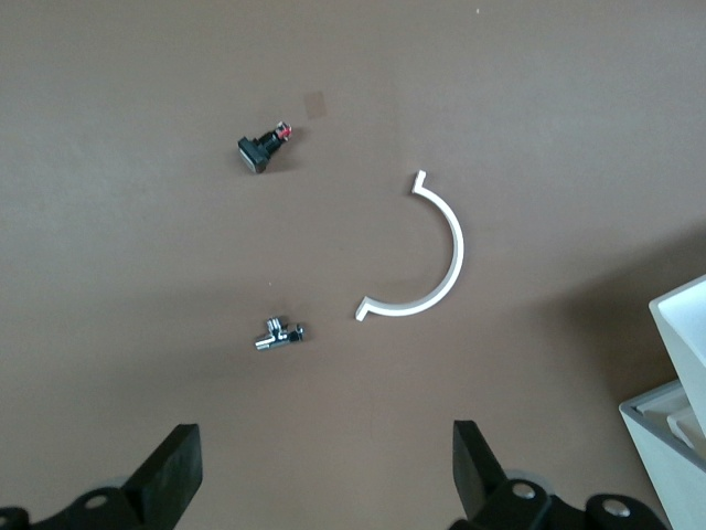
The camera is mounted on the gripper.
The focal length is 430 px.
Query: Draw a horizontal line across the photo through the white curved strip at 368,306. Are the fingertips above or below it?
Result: In the photo, the fingertips are below the white curved strip at 368,306.
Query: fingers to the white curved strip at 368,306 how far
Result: From the end effector fingertips to the white curved strip at 368,306 it is 36.0 cm.
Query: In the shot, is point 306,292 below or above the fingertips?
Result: In the shot, point 306,292 is above the fingertips.
